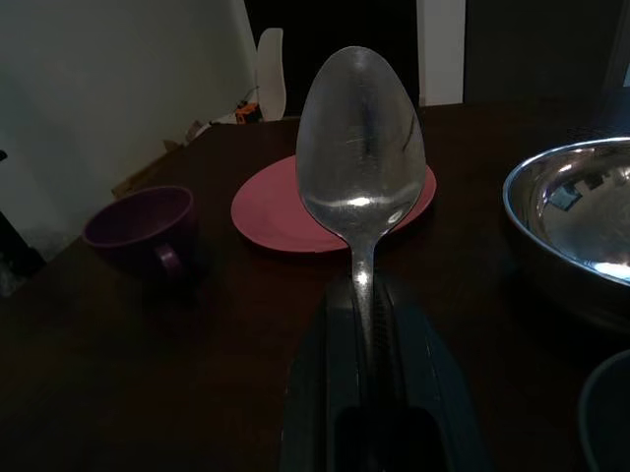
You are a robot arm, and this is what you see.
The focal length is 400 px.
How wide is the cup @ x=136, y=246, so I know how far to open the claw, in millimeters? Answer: My estimate is 91 mm.
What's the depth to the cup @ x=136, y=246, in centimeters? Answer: That's 29.8 cm.
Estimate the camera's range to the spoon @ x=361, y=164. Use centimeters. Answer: Around 13.2 cm.
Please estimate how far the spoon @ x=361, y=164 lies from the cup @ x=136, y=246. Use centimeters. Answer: It comes to 22.7 cm.
